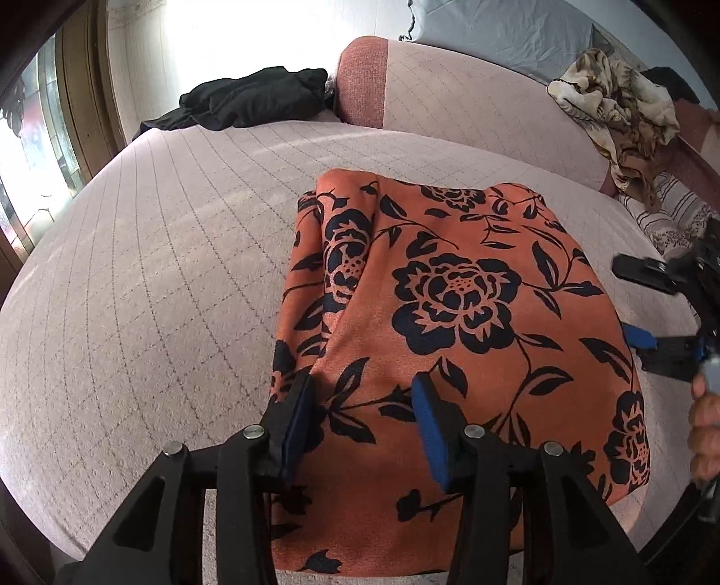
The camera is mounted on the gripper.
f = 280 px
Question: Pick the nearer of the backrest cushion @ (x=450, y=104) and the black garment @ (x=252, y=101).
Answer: the black garment

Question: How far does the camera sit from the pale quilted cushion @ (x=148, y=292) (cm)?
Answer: 17.4 cm

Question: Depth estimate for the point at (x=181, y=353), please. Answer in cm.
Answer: 14.9 cm

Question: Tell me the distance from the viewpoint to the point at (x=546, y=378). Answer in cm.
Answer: 12.1 cm

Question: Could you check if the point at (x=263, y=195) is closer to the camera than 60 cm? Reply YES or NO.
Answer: YES

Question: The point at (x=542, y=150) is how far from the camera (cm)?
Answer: 46.2 cm

